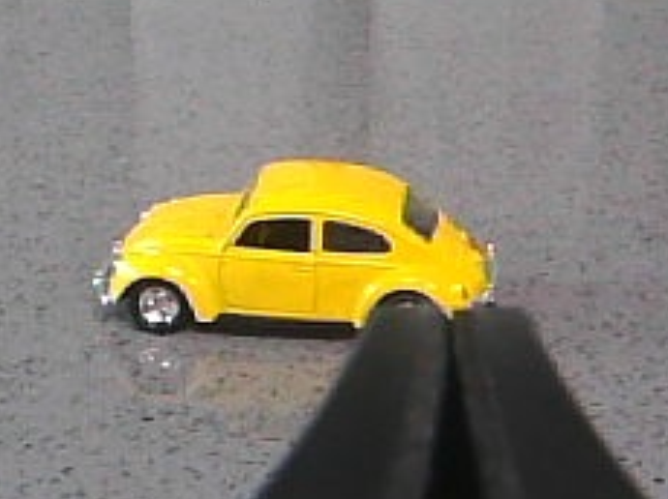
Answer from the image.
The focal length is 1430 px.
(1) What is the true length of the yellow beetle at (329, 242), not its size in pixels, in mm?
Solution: The object referred to as the yellow beetle at (329, 242) is roughly 100 mm long.
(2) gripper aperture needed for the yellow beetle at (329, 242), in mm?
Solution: The yellow beetle at (329, 242) measures 44 mm across.
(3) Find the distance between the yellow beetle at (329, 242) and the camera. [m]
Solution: From the viewpoint of this photo, the yellow beetle at (329, 242) is 0.39 m away.
